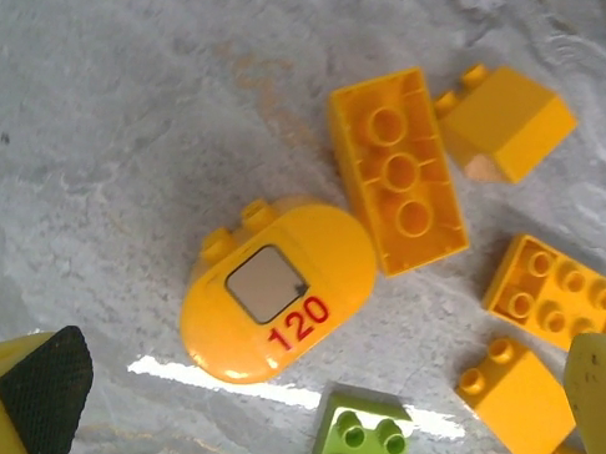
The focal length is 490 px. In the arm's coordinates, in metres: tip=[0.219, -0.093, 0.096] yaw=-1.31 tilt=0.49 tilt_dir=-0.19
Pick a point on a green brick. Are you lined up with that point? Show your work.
Green brick: at (363, 434)
Where the gripper would land: (281, 294)
Offset right in the image ≈ 0.033 m
Offset up in the image ≈ -0.058 m
Image right, in the arm's axes = (cos(yaw), sin(yaw)) = (cos(-1.31), sin(-1.31)) = (0.258, -0.966)
Image up, in the arm's axes = (-sin(yaw), cos(yaw)) = (0.966, 0.258)
Move = offset right × image right + offset up × image up = 0.033 × (0.258, -0.966) + (-0.058) × (0.966, 0.258) = (-0.048, -0.047) m
New position = tip + move = (0.219, -0.093) + (-0.048, -0.047) = (0.171, -0.140) m
Length of the move = √((-0.048)² + (-0.047)²) = 0.067 m
Lined up (within 0.02 m)? 0.067 ≥ 0.02, so no
